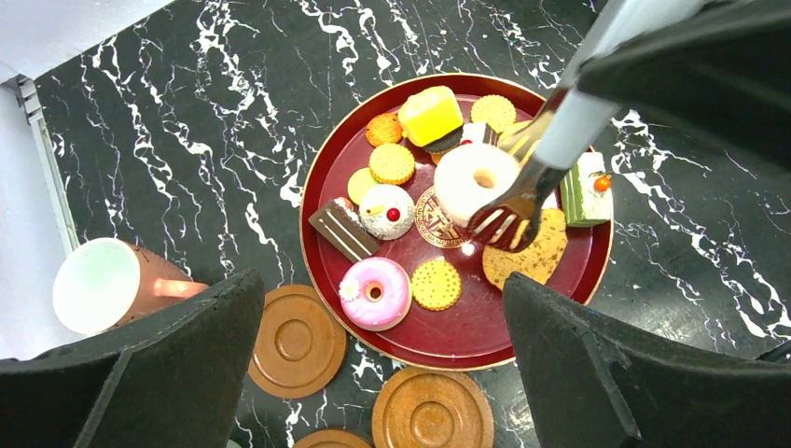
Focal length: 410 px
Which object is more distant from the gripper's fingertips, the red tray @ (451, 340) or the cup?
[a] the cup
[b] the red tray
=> a
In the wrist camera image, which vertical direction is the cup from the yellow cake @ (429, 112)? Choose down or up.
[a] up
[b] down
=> b
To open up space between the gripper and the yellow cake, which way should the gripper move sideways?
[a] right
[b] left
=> b
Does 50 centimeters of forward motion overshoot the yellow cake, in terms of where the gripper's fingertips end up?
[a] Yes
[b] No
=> a
